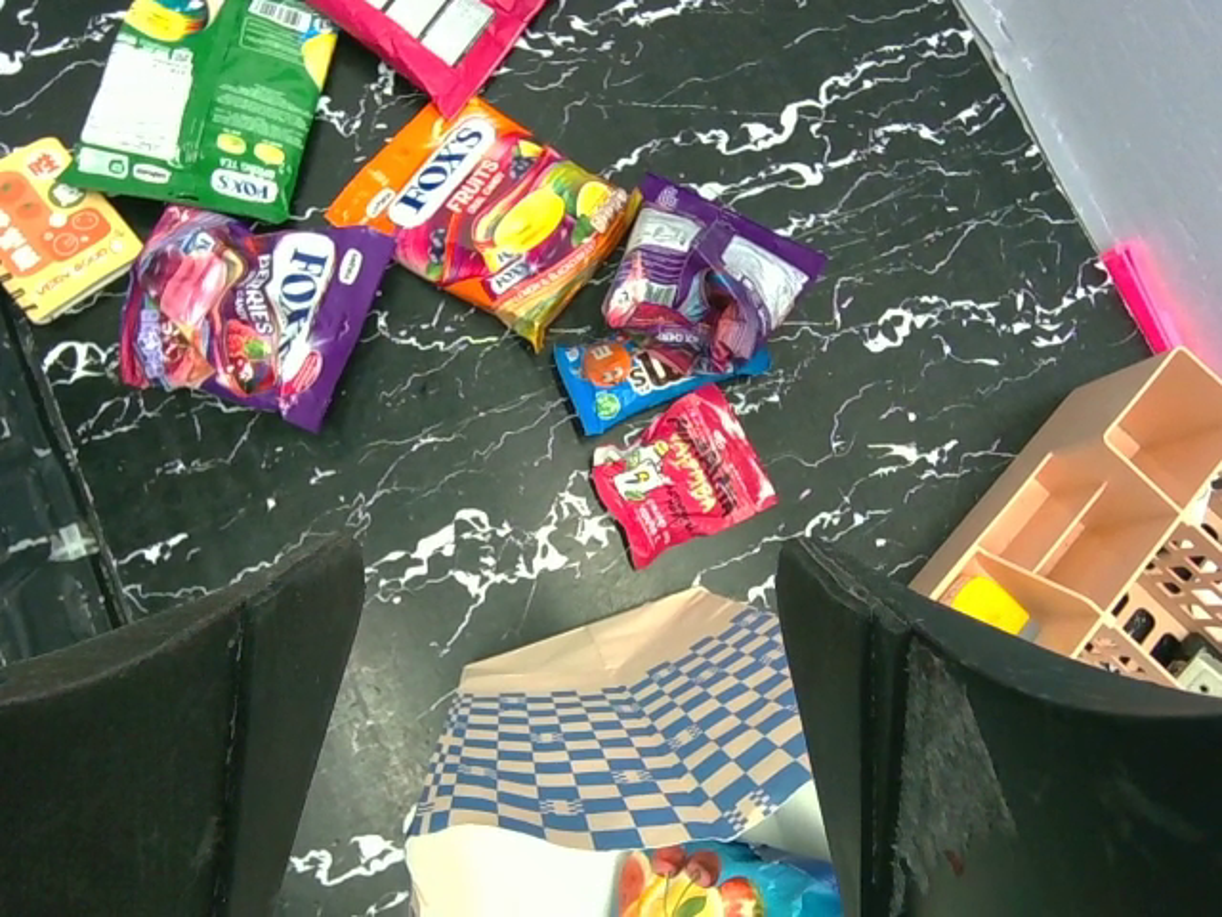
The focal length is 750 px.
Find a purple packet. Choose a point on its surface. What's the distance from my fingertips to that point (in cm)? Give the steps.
Where the fingertips would meet: at (571, 550), depth: about 14.9 cm
Purple packet: at (243, 316), depth: about 44.5 cm
Ahead = object depth - fingertip depth = 44.5 - 14.9 = 29.6 cm
Right of the fingertips: about -21.2 cm
Down from the fingertips: about -10.6 cm
Total distance = sqrt(ahead^2 + right^2 + down^2) = sqrt(29.6^2 + (-21.2)^2 + (-10.6)^2) = 37.9 cm
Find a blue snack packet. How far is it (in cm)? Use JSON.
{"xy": [613, 377], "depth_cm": 47.3}
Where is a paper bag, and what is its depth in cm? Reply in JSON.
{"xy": [638, 730], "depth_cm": 27.1}
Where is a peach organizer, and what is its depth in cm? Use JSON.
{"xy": [1096, 530], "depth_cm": 46.9}
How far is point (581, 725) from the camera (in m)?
0.282
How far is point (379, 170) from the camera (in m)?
0.499
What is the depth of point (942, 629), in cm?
9.4
